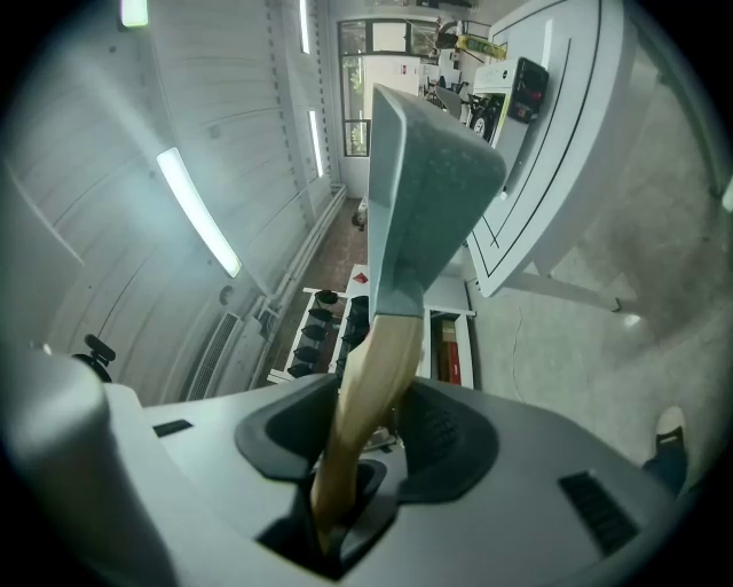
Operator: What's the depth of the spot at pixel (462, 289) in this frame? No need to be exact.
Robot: 198 centimeters
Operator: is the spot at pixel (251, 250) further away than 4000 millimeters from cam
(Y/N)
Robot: N
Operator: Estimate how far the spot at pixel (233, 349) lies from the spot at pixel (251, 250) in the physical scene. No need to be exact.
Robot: 122 centimeters
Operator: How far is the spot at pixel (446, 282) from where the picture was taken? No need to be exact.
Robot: 203 centimeters
